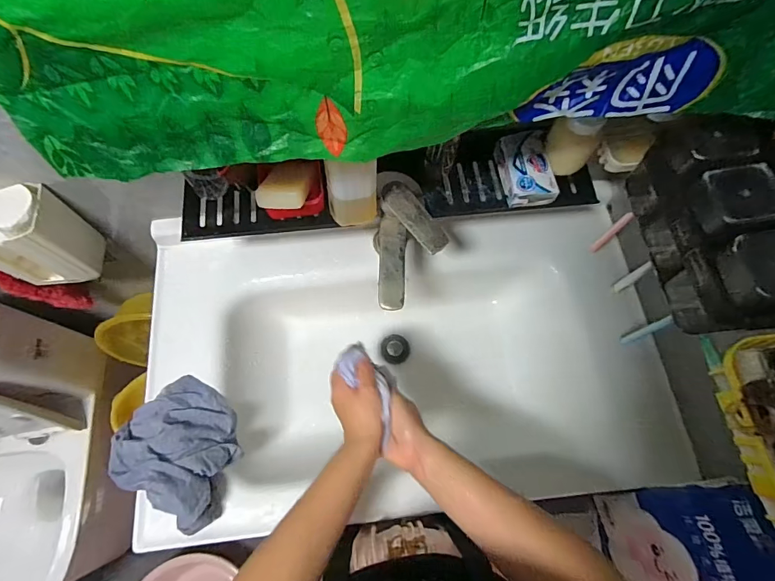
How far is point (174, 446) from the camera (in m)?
0.559
